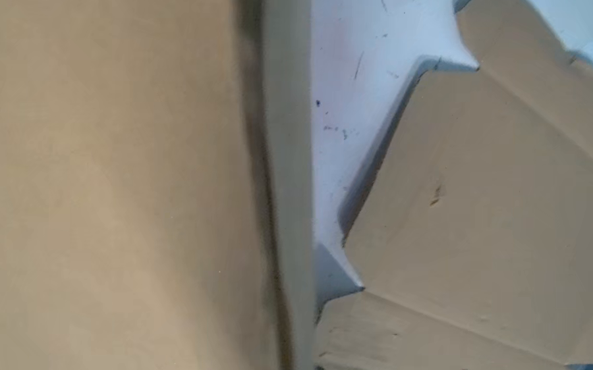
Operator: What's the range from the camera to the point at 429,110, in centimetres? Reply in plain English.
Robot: The range from the camera to the point at 429,110 is 28.4 cm.
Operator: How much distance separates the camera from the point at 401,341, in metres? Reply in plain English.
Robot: Along the camera's viewing axis, the point at 401,341 is 0.348 m out.
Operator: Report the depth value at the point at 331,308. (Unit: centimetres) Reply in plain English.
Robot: From where the picture was taken, the point at 331,308 is about 30.9 cm away.
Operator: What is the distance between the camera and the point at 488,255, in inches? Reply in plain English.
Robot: The depth of the point at 488,255 is 14.1 in.
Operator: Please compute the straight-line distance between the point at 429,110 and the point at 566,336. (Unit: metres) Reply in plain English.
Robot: The real-world distance between the point at 429,110 and the point at 566,336 is approximately 0.291 m.
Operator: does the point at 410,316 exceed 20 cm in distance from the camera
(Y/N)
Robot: Y.
